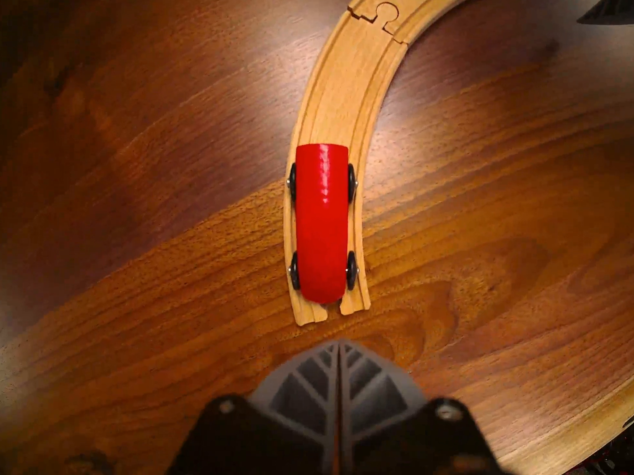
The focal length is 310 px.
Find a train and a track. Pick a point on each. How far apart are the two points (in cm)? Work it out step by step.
Train: pixel (322, 225), depth ≈ 13.9 cm
Track: pixel (342, 89), depth ≈ 15.7 cm
Difference across the image ≈ 7.3 cm
Depth difference = 15.7 − 13.9 = 1.8 cm
Straight-line distance = √(difference across the image² + depth difference²) = √(7.3² + 1.8²) = 7.5 cm
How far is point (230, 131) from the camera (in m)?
0.17
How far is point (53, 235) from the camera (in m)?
0.17
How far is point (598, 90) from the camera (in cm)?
17.3
